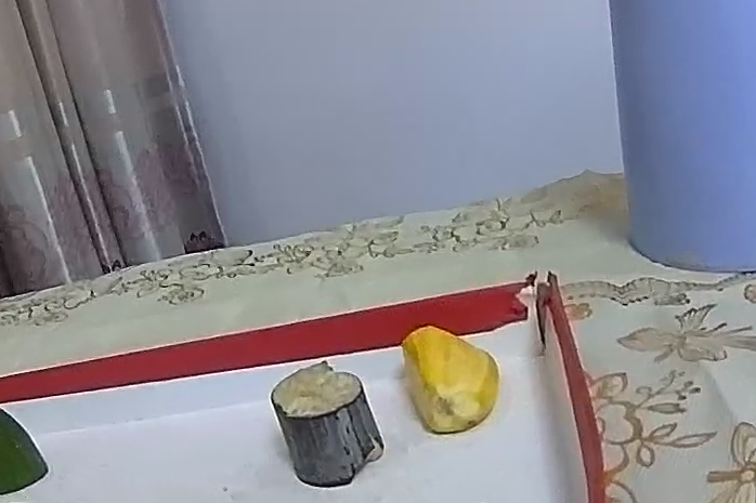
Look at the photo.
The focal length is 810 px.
Q: The yellow fruit at (454, 380) stays put; if you carried the blue kettle there, would you move it right or left across the image?
A: Left
Q: Given the yellow fruit at (454, 380), is the blue kettle down or up from it in the picture?
A: Up
Q: Does the width of the yellow fruit at (454, 380) fall short of 0.082 metres? Reply YES or NO.
A: YES
